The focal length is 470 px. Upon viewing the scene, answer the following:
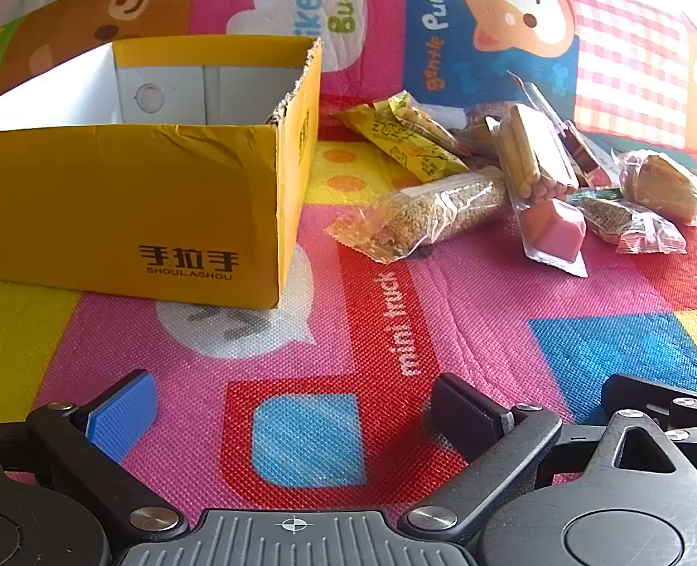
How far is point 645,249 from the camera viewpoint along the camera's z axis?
24.0cm

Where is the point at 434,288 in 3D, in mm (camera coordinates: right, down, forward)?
(40, 3, 215)

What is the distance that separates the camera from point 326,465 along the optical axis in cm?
14.0

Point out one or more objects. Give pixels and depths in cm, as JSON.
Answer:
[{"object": "open yellow cardboard box", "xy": [121, 211], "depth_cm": 15.8}, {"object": "colourful cartoon play mat", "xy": [416, 306], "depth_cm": 20.4}]

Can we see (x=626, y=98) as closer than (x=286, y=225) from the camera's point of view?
No

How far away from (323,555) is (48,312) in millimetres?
172

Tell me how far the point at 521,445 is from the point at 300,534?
48 millimetres

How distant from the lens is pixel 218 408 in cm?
15.2

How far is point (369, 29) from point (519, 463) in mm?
411

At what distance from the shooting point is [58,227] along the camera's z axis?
16.2 cm

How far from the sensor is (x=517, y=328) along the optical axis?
7.83 inches

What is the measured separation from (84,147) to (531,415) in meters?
0.159

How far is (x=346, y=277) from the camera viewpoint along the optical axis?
0.215 metres

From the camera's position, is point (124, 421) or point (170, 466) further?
point (170, 466)

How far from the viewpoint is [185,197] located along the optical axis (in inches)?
6.09

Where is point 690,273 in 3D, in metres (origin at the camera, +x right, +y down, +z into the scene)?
(0.220, -0.004, 0.245)

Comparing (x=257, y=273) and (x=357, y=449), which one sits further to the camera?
(x=257, y=273)

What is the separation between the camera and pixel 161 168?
0.147 m
